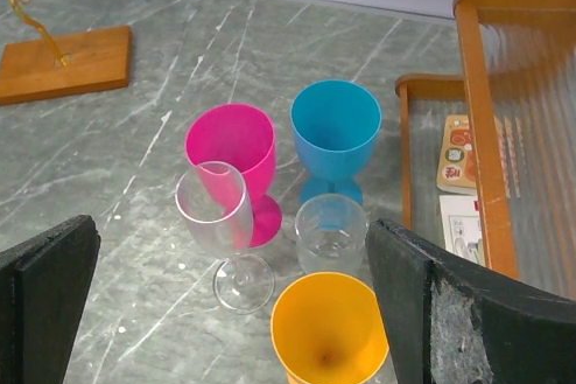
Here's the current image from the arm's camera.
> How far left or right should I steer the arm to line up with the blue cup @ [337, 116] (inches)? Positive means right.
+3.7
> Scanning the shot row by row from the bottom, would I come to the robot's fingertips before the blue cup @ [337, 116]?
yes
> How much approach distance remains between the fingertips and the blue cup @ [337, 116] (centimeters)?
26.1
